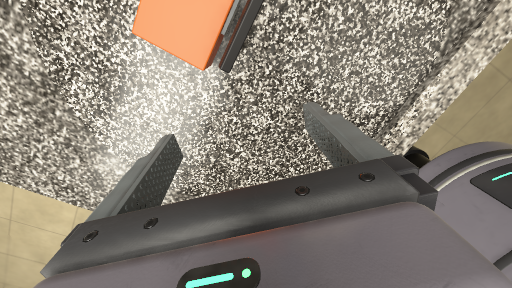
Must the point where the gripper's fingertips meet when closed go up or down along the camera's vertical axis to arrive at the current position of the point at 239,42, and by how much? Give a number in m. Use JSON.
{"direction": "up", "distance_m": 0.123}

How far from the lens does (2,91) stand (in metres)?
0.401

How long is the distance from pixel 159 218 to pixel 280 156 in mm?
425

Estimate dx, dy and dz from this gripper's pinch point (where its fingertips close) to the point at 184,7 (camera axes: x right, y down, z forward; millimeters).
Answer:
(-84, -175, 107)

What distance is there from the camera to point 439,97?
0.423 m

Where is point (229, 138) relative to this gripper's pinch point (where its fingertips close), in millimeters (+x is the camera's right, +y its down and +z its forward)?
(-44, -1, 278)

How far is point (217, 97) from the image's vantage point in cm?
42.4

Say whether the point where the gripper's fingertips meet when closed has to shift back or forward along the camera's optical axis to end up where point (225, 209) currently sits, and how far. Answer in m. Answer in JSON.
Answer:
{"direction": "back", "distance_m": 0.116}

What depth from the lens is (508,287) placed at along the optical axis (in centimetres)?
3.7

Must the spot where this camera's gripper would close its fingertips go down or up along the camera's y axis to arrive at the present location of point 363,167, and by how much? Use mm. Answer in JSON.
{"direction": "down", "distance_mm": 19}

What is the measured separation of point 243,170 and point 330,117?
0.376 m

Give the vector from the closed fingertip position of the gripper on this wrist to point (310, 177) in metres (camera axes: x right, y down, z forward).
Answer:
(0.032, 0.022, -0.111)

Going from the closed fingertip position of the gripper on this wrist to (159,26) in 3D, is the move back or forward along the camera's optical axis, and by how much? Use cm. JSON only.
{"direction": "forward", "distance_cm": 11.5}

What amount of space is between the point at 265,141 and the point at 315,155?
4.77 inches

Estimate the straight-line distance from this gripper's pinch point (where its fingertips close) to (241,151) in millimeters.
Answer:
294

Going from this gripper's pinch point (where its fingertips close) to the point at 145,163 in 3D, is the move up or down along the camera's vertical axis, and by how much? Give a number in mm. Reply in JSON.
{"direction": "down", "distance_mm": 23}

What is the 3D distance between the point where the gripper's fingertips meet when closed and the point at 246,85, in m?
0.253

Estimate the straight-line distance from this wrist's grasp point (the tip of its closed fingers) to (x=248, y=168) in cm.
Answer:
32.0

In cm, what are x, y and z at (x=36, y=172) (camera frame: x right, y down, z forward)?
(-48.9, 6.3, 47.8)

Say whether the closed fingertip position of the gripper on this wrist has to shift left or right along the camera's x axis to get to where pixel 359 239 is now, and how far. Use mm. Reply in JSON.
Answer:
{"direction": "right", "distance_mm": 37}
